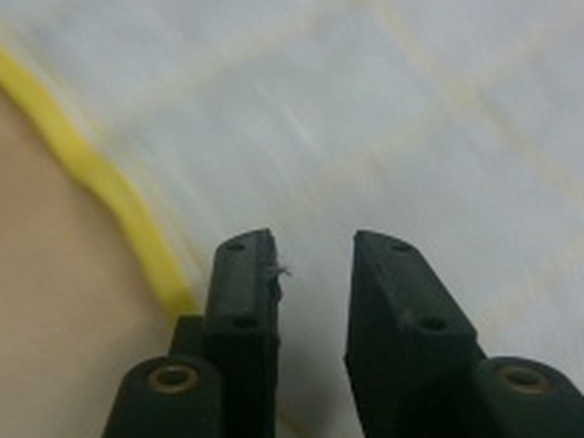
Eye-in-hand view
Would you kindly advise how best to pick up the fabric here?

Pinch a fold gently.

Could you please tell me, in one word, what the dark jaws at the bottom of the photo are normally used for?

Gripping

Is the surface at (x=178, y=161) located more distant from the camera compared to the surface at (x=341, y=32)? Answer in JSON.

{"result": false}

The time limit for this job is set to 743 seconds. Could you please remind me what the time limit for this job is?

The time limit for this job is 743 seconds.

Next: depth of the surface at (x=153, y=105) minus depth of the surface at (x=29, y=402). (in millimetres) Answer in JSON.

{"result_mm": 40}

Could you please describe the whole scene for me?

Two dark gripper jaws reach in from the bottom of the photo, held open with a gap between them. Beyond them lies a pale cloth with faint yellowish lines and a bright yellow edge. A plain tan surface is visible on the left.

